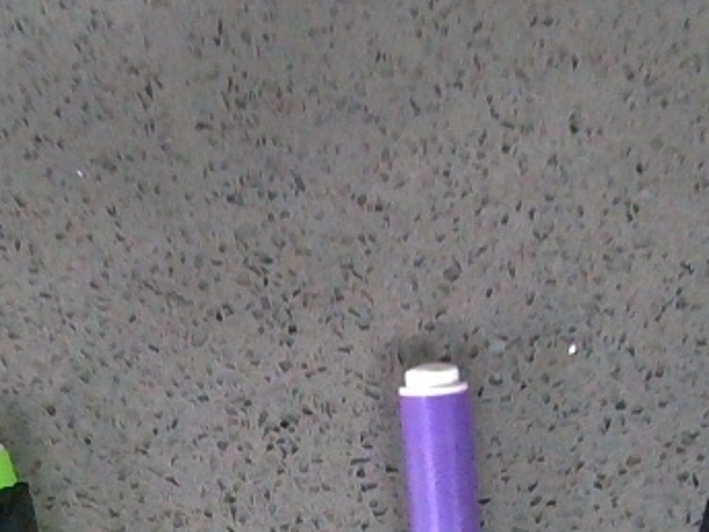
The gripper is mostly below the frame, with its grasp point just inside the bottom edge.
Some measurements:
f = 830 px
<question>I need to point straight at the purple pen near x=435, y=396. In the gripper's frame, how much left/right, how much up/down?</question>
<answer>Right: 2.3 centimeters / down: 2.7 centimeters</answer>
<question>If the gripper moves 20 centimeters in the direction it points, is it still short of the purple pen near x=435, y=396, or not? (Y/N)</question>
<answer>N</answer>
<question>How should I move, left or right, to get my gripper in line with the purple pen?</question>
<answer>Right</answer>
